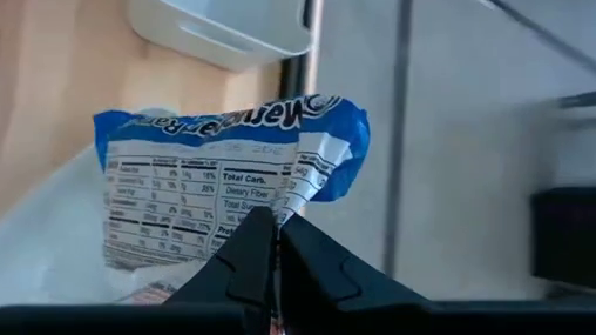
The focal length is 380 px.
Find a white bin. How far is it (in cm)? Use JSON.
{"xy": [216, 5], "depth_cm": 34.2}
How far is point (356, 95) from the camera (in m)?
1.561
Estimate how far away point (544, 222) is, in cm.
204.3
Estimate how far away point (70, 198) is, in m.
0.275
